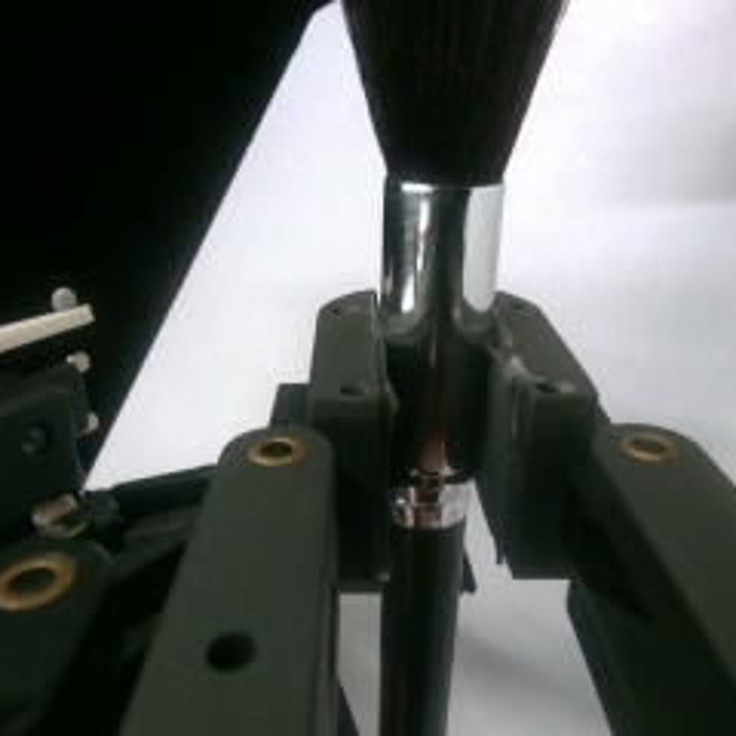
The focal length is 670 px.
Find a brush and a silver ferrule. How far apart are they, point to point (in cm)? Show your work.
Brush: at (452, 53), depth ≈ 7.4 cm
Silver ferrule: at (437, 219), depth ≈ 8.6 cm
Gap in the image plane ≈ 1.6 cm
Depth gap = 8.6 - 7.4 = 1.2 cm
Straight-line distance = √(gap in the image plane² + depth gap²) = √(1.6² + 1.2²) = 2.0 cm
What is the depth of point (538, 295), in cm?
24.5
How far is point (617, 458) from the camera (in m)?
0.072
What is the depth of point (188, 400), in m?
0.407
